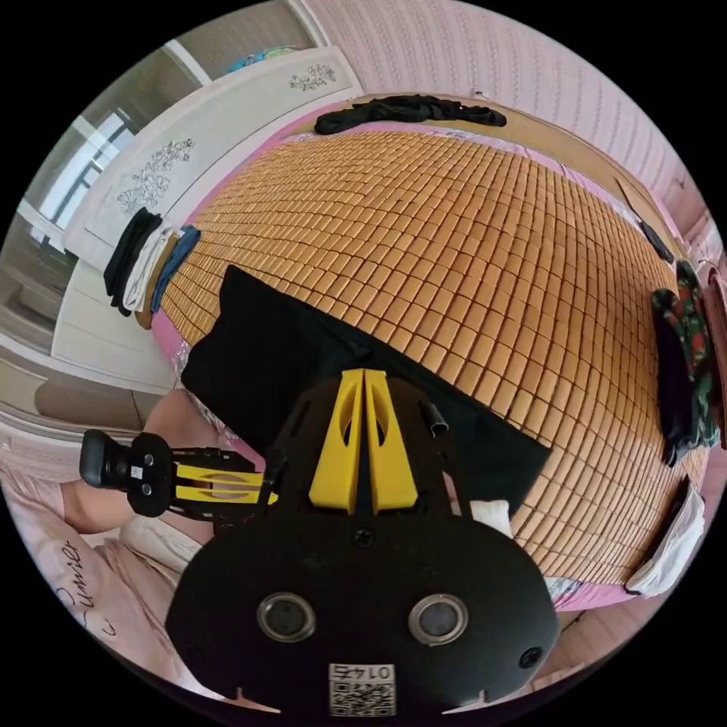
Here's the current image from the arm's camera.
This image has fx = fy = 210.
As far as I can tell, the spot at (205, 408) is 358 millimetres from the camera.
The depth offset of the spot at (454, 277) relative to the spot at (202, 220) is -277 millimetres.
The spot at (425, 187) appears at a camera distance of 337 millimetres.
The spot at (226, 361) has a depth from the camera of 351 millimetres.
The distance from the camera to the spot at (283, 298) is 340 millimetres.
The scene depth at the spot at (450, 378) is 253 millimetres.
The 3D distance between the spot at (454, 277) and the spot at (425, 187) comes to 252 millimetres.
